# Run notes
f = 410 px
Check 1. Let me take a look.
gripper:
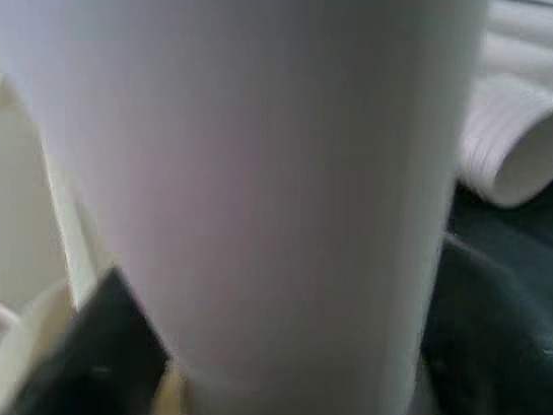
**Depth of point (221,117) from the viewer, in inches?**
1.6

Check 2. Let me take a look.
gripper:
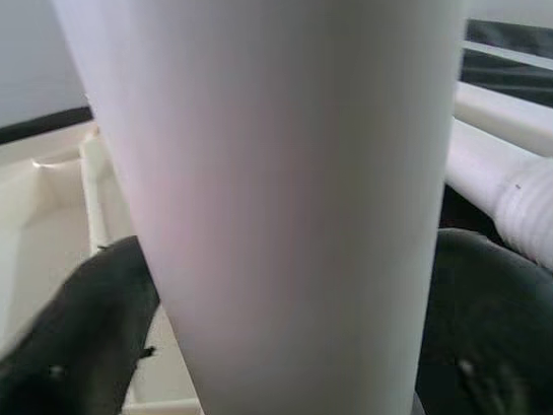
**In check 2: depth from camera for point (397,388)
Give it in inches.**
2.5

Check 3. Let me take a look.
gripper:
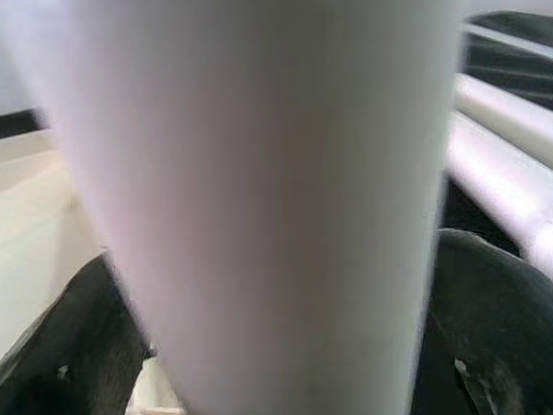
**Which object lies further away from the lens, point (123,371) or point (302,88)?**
point (123,371)

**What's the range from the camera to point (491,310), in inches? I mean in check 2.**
2.6

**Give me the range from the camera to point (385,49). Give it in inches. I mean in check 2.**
1.7

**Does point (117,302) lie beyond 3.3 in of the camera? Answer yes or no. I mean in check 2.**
no

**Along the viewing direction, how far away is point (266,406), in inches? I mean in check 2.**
2.4

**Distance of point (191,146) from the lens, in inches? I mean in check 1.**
1.6

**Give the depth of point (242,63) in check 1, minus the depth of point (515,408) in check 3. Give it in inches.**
-1.1

